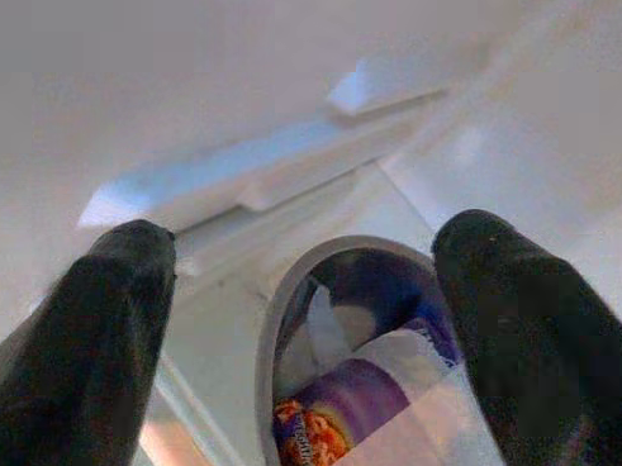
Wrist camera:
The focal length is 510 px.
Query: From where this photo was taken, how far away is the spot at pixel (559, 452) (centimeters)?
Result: 6.6
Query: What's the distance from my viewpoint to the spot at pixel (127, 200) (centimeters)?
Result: 12.9
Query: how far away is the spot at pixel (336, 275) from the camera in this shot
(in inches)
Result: 9.8
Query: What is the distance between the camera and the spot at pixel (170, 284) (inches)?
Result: 3.6
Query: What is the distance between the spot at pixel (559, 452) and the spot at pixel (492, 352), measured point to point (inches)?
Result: 0.7
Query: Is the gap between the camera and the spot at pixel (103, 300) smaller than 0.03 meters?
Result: no
